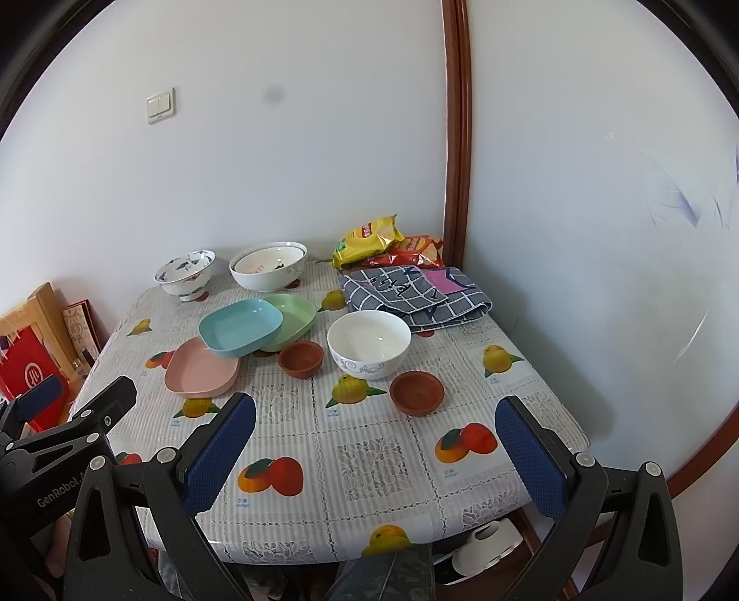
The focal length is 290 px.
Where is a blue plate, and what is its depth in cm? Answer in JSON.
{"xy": [234, 330], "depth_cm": 46.2}
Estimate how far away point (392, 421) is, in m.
0.357
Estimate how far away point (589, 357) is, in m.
0.422
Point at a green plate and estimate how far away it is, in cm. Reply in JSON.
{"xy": [299, 314], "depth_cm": 54.9}
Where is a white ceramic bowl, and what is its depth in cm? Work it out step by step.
Location: (368, 343)
Edges: (328, 344), (409, 344)
Size in pixels = 409 - 328 = 81 px
Physical size: about 11.8 cm
Distance from the camera = focal length * physical size / size in pixels = 290 * 11.8 / 81 = 42.2 cm
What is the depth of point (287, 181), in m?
0.666
